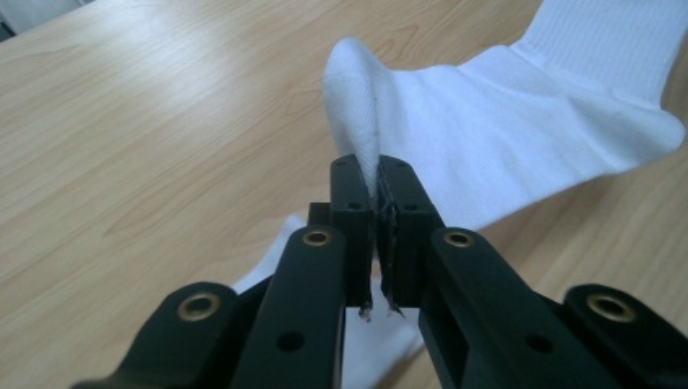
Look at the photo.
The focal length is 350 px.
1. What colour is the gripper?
Black
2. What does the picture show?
A black robotic gripper is pinching a white sock above a wooden surface.
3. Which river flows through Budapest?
The Danube flows through Budapest.
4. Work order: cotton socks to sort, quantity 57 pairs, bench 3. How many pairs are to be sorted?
57 pairs
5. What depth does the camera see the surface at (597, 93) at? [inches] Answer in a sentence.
From the lens, the surface at (597, 93) is about 6.9 inches away.
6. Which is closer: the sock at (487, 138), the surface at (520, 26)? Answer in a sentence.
Between the surface at (520, 26) and the sock at (487, 138), the nearer to the camera turns out to be the sock at (487, 138).
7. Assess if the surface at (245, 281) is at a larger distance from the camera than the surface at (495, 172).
yes
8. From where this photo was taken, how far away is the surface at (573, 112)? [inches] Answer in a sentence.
The estimated depth of the surface at (573, 112) from the camera is 6.7 inches.
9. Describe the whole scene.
A black two-fingered gripper holds the toe end of a white sock over a light wood-grain surface. More white fabric lies on the surface beneath the gripper.
